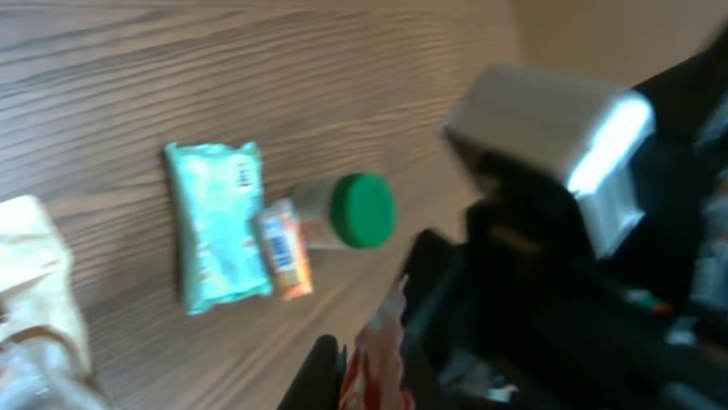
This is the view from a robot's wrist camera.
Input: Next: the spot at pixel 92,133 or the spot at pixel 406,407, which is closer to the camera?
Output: spot at pixel 406,407
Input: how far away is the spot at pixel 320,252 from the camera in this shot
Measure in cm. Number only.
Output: 46.5
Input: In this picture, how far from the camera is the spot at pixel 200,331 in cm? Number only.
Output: 36.0
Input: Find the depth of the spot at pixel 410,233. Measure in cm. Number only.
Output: 58.7
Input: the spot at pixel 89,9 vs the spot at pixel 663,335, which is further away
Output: spot at pixel 89,9
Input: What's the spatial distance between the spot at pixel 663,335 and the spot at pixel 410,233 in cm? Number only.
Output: 46.6
